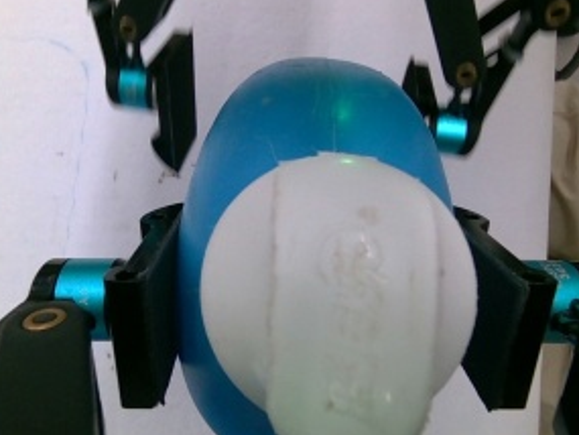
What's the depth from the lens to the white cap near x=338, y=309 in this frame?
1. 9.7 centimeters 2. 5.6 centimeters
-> 2
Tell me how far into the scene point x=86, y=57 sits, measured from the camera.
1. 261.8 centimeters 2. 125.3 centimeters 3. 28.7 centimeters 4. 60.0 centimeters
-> 3
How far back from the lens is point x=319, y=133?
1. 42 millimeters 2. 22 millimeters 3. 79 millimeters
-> 3
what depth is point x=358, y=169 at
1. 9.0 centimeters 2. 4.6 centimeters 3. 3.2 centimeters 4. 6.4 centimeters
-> 4
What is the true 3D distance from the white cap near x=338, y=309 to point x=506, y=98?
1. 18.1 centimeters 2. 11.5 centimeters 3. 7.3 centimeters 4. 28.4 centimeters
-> 4
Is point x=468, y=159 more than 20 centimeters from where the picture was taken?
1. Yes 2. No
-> 1
